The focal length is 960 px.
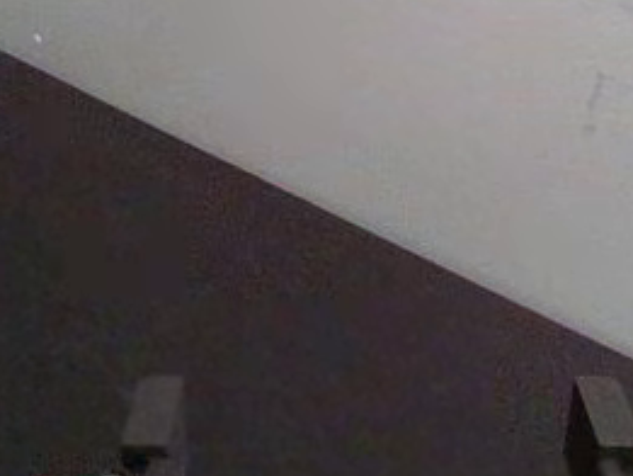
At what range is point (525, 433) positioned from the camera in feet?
1.239

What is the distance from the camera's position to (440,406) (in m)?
0.374

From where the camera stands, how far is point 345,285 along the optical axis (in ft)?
1.341

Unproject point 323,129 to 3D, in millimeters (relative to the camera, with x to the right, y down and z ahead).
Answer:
(4, -51, 444)

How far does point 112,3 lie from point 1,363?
0.195 meters

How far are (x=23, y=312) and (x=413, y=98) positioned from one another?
7.42 inches

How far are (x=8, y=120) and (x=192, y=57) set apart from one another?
0.290 ft

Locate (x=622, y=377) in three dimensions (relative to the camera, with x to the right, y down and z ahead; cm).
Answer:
(13.2, 5.9, 42.0)

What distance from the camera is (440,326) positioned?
0.409m

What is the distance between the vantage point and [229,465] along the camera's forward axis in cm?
32.5

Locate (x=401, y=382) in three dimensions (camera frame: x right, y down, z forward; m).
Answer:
(0.033, 0.054, 0.378)

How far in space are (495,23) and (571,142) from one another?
0.062 meters

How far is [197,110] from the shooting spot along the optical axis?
45.9 cm

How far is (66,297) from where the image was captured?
354mm

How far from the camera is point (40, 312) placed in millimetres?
345

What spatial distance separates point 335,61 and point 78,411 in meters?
0.191

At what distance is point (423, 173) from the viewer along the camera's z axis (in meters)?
0.439

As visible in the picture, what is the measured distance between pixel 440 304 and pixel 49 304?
0.539 feet
